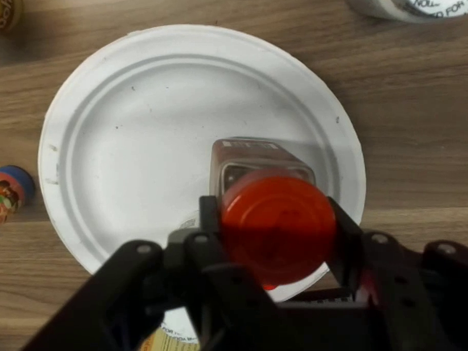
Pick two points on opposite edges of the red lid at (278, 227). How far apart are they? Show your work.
Physical span ≈ 4.5 cm
Edge pixels: (229, 188), (323, 262)
Span in the image = √((323 - 229)² + (262 - 188)²) = 120 px
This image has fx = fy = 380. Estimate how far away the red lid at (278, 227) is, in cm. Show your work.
Depth = focal length · physical span / span in the image = 380 · 4.5 / 120 = 14.2 cm
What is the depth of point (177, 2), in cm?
22.2
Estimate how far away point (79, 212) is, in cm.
27.1
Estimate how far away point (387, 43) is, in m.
0.217
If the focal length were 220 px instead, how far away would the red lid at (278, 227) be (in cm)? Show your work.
Depth = focal length · physical span / span in the image = 220 · 4.5 / 120 = 8.2 cm
